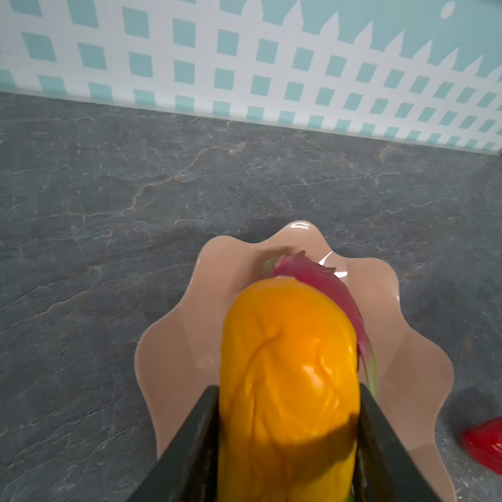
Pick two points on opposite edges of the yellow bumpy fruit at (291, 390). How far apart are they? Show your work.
Real size ≈ 3.9 cm
Endpoints: (220, 389), (359, 391)
Apparent size = √((359 − 220)² + (391 − 389)²) = 139 px
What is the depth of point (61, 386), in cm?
22.1
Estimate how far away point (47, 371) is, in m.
0.223
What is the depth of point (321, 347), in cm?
7.6
